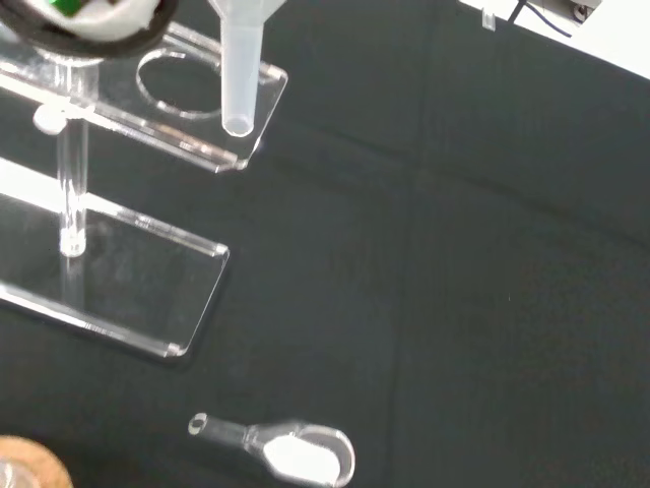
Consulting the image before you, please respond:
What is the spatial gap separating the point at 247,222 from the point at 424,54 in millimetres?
354

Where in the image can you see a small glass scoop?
(294, 451)

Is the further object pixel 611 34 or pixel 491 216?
pixel 611 34

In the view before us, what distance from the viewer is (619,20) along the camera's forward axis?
1220mm

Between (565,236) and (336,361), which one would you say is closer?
(336,361)

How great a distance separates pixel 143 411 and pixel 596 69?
744 mm

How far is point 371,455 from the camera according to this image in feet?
1.390

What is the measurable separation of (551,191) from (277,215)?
31.5cm

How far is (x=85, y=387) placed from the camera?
38.7cm

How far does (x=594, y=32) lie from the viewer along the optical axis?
48.80 inches

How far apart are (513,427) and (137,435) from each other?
0.900 feet

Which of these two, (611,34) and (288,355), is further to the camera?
(611,34)

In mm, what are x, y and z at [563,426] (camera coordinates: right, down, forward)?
(185, 143, 492)

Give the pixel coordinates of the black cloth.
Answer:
(486, 286)

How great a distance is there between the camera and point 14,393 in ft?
1.221

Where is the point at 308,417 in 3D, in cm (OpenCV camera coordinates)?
(-1.3, 11.8, 42.4)

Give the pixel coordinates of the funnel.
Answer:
(241,70)

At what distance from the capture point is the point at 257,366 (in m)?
0.433

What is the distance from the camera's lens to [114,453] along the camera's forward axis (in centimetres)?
37.1

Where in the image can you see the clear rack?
(138, 220)

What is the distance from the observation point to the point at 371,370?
1.515 ft
